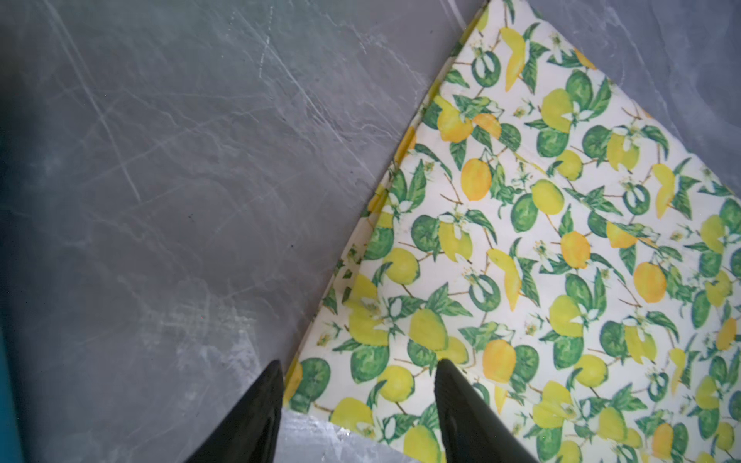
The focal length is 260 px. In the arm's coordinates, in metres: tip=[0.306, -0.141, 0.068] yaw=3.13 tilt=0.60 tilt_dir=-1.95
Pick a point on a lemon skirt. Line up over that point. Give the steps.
Lemon skirt: pixel (541, 254)
Spot straight below the gripper: (342, 334)
Error right in the image: about 0.120 m
Error up in the image: about 0.039 m
Image right, in the arm's axes = (cos(yaw), sin(yaw)) = (cos(3.13), sin(3.13)) = (-1.000, 0.012)
Image up, in the arm's axes = (-sin(yaw), cos(yaw)) = (-0.012, -1.000)
Move = error right * image right + error up * image up = 0.120 * (-1.000, 0.012) + 0.039 * (-0.012, -1.000) = (-0.120, -0.038) m
Target = tip + move = (0.306, -0.141) + (-0.120, -0.038) = (0.186, -0.179) m
Distance to move = sqrt((-0.120)^2 + (-0.038)^2) = 0.126 m
Lined up before moving (within 0.02 m)? 0.126 >= 0.02, so no
